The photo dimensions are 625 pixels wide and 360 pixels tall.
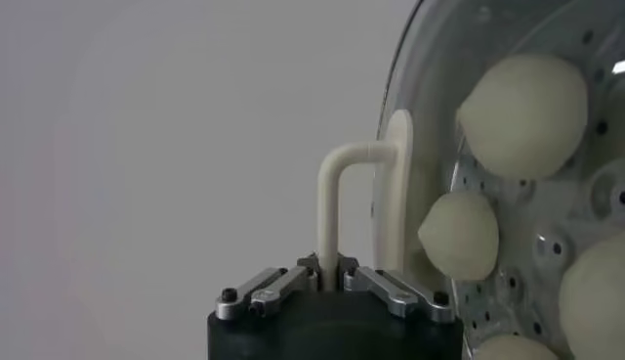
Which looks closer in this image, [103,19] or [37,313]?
[103,19]

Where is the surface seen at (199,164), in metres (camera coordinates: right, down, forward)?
(-0.184, -0.033, 0.524)

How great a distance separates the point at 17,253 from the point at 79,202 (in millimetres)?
139

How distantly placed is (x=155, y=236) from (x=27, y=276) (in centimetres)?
23.1

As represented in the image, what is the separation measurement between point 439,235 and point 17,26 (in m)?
0.675

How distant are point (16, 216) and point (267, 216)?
41.8 centimetres

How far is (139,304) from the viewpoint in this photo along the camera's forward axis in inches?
21.41

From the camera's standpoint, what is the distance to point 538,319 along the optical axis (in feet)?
0.707

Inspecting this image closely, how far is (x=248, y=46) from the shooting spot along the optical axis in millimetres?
503

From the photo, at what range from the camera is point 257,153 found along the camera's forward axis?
52.0 cm

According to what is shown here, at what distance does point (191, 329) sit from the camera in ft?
1.798

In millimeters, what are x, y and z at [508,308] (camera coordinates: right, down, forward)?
(150, 94, 244)

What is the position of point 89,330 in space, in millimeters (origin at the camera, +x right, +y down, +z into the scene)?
(-384, 248, 549)

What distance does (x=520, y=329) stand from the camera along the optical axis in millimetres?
233

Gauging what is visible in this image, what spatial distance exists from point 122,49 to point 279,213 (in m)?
0.359

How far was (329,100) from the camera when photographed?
512 millimetres

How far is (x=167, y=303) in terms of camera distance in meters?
0.544

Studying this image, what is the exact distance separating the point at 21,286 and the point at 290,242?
46.3 centimetres

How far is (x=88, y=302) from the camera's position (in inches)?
21.48
